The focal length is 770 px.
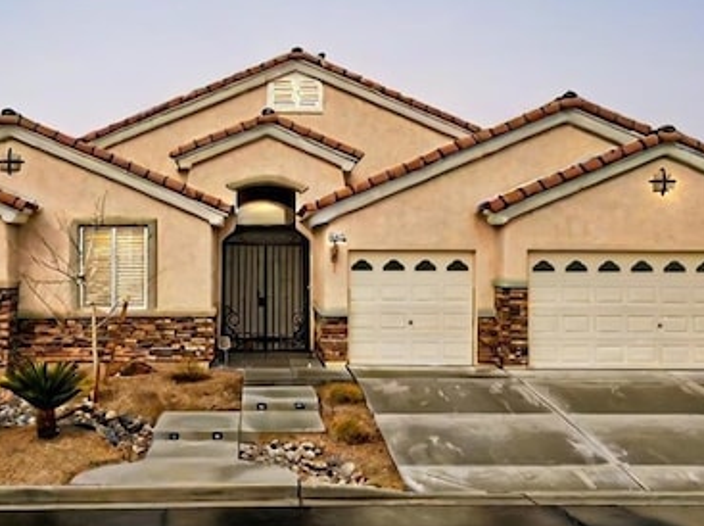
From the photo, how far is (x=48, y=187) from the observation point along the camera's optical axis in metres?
14.8

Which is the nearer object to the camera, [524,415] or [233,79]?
[524,415]

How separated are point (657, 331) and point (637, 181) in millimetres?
2853

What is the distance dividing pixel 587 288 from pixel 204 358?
7540 mm

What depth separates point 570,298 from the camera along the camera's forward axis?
15495mm

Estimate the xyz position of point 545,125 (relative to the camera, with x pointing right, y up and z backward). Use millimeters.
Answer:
(4132, 2987, -16957)

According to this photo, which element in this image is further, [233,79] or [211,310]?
[233,79]

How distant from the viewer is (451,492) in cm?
923

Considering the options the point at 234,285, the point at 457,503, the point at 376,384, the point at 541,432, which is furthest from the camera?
the point at 234,285

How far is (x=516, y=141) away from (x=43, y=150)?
984cm

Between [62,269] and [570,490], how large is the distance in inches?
392

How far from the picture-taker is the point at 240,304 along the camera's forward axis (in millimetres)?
17262

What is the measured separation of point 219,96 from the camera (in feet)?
65.2

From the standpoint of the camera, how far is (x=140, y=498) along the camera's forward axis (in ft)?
28.5

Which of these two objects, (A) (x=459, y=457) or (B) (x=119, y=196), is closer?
(A) (x=459, y=457)

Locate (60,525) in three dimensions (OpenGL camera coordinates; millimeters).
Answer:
(-3029, -2710, -7925)

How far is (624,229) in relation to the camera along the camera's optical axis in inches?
606

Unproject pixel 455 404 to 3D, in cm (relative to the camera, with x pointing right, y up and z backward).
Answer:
(162, -223, -1288)

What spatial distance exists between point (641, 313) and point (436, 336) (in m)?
3.85

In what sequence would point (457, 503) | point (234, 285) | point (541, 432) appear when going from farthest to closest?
point (234, 285)
point (541, 432)
point (457, 503)

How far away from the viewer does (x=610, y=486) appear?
9.62m

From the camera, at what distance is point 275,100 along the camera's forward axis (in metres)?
20.3

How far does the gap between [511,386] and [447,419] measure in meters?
2.49
